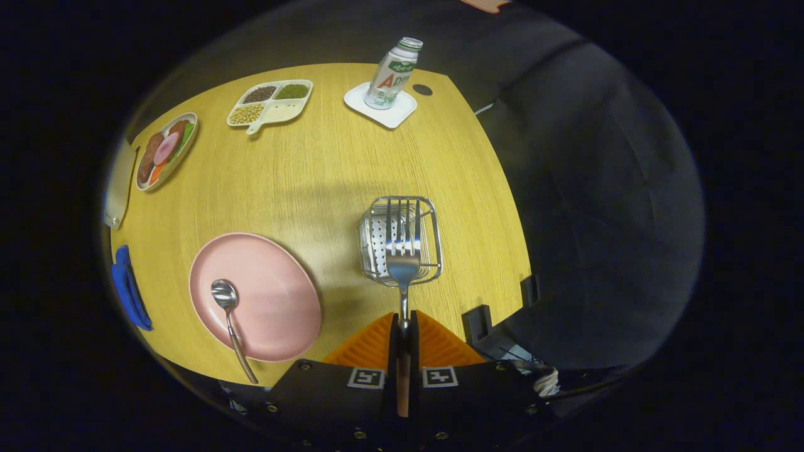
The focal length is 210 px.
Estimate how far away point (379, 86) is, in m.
0.284
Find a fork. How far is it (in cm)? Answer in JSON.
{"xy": [403, 270], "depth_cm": 13.6}
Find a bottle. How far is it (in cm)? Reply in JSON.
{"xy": [384, 88], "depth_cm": 28.9}
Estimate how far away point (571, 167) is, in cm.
46.1
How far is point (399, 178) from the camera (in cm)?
34.2
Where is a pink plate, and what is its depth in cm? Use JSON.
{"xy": [277, 311], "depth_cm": 22.2}
